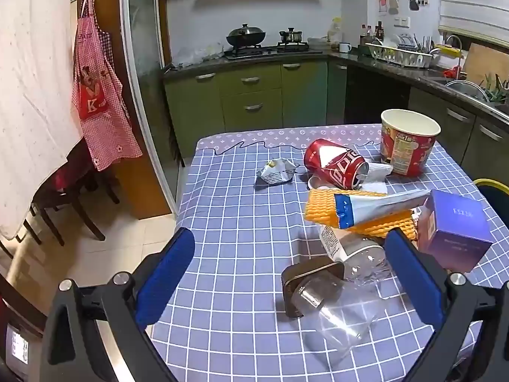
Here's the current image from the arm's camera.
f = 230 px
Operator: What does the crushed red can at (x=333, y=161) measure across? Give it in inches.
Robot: 2.9 in
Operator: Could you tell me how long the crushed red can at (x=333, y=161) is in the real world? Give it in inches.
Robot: 4.7 in
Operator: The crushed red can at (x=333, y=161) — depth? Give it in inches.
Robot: 15.6 in
